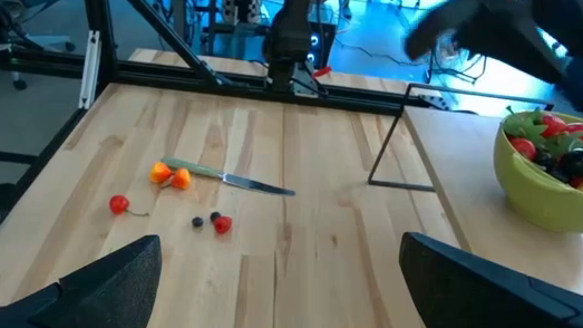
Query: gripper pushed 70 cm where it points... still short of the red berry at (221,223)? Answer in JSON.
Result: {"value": false}
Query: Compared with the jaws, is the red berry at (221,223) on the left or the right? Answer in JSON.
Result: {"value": "left"}
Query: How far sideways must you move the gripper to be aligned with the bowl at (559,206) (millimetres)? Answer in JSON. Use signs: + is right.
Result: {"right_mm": 242}
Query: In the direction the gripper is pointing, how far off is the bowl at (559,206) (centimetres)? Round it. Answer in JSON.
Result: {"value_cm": 18}
